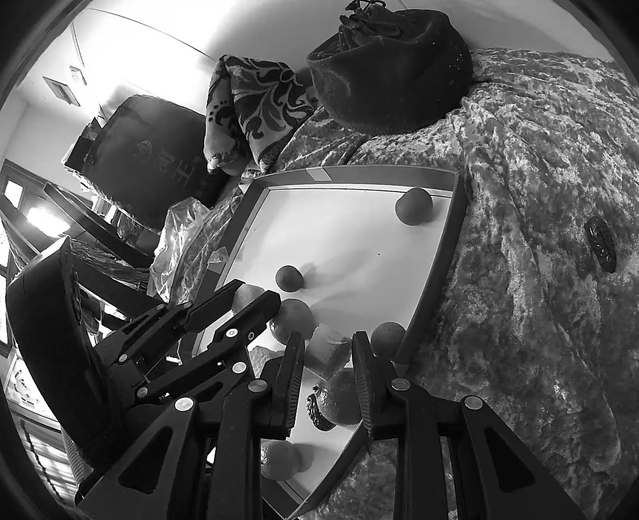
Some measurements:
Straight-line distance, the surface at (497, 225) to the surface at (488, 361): 76 millimeters.
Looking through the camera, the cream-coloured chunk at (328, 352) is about 116 millimeters away.
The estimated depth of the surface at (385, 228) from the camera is 171 millimeters.
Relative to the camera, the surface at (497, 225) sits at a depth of 115 millimeters.
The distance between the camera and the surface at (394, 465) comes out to 107 millimeters.
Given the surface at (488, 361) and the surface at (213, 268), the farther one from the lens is the surface at (213, 268).
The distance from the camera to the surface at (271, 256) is 251 millimeters.
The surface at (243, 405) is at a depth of 68 millimeters.
